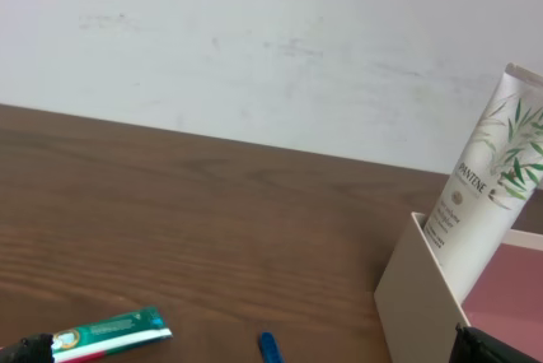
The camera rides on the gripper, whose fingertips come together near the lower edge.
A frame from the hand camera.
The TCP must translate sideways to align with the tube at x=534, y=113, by 16.5 cm to the right.
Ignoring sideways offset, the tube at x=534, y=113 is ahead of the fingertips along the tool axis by 16.3 cm.
